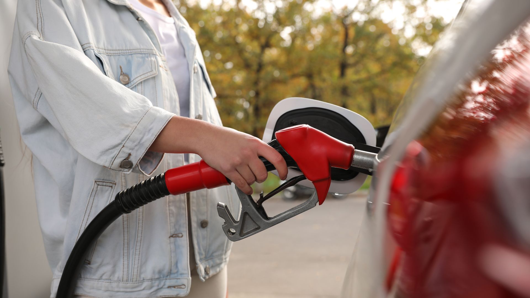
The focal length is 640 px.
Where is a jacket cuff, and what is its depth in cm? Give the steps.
Pixel: (142, 143)
Opposite edges: (126, 172), (163, 108)
Apparent span = √((163 − 126)² + (172 − 108)²) = 74 px
True span ≈ 10.9 cm
Depth = focal length × true span ÷ apparent span = 640 × 10.9 ÷ 74 = 94.3 cm
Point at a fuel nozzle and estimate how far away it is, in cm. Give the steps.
Pixel: (311, 167)
Opposite edges: (225, 233), (343, 142)
Apparent span = √((343 − 225)² + (233 − 142)²) = 149 px
True span ≈ 20.9 cm
Depth = focal length × true span ÷ apparent span = 640 × 20.9 ÷ 149 = 89.8 cm
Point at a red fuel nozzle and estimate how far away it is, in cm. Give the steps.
Pixel: (296, 149)
Opposite edges: (166, 181), (353, 148)
Apparent span = √((353 − 166)² + (181 − 148)²) = 190 px
True span ≈ 26.8 cm
Depth = focal length × true span ÷ apparent span = 640 × 26.8 ÷ 190 = 90.3 cm
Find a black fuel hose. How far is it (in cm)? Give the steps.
Pixel: (104, 221)
Opposite edges: (55, 297), (160, 174)
Apparent span = √((160 − 55)² + (297 − 174)²) = 162 px
True span ≈ 25.0 cm
Depth = focal length × true span ÷ apparent span = 640 × 25.0 ÷ 162 = 98.8 cm
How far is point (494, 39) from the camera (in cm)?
59.9
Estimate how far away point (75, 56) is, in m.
0.96
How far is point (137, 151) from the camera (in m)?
0.96
